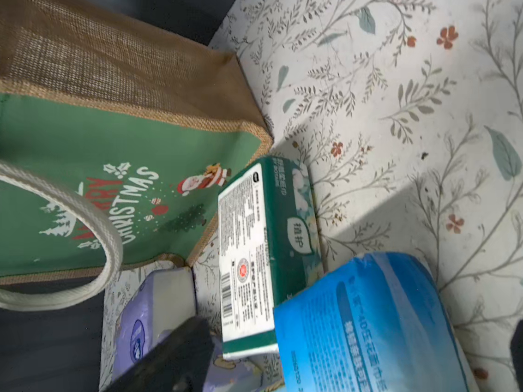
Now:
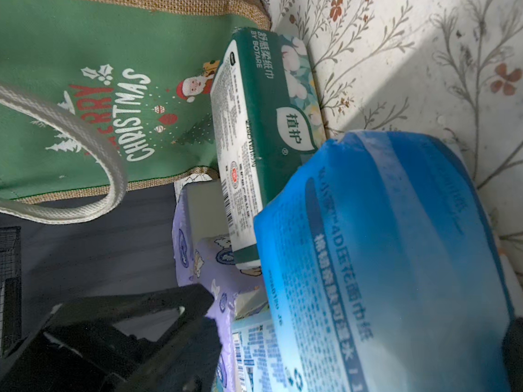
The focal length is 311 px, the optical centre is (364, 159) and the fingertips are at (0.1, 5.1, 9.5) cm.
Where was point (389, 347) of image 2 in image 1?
out of view
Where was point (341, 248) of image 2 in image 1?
[365, 331]
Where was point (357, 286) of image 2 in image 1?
[376, 355]
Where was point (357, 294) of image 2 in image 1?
[377, 361]
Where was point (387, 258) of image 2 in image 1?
[394, 337]
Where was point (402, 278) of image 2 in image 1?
[402, 351]
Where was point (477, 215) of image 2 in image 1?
[441, 311]
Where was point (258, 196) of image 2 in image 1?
[270, 291]
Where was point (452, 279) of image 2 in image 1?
[432, 351]
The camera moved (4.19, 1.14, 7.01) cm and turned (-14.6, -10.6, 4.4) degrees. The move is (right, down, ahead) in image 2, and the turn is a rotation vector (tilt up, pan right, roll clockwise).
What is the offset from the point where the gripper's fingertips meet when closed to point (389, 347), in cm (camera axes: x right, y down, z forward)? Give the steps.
Match in image 1: out of view, so can't triangulate
Depth by eye ≈ 8.2 cm
Right of the camera ≈ 0.7 cm
Down from the camera ≈ 4.7 cm
Offset = (right, down, depth) − fingertips = (0.7, 4.7, 8.2) − (0.1, 5.1, 9.5) = (0.6, -0.4, -1.3) cm
Is that point where the fingertips would close? yes
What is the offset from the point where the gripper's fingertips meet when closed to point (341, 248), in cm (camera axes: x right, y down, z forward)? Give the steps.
Match in image 1: (365, 331)
Lens distortion: small
With the camera's turn undone = (365, 331) rotated by (14.6, 10.6, -4.4) degrees = (430, 238)
Parallax in x = 430 − 341 = 89 px
Pixels from centre = 430 − 364 = 66 px
Depth = (focal length × move right − pixels from centre × move ahead) / parallax = (311 × 4.19 − 66 × 7.01) / 89 = (1303.09 − 462.66) / 89 = 840.43 / 89 = 9.4 cm
Right of the camera ≈ -0.7 cm
Down from the camera ≈ 2.5 cm
Offset = (right, down, depth) − fingertips = (-0.7, 2.5, 9.4) − (0.1, 5.1, 9.5) = (-0.8, -2.6, -0.1) cm
Is that point where the fingertips would close? no
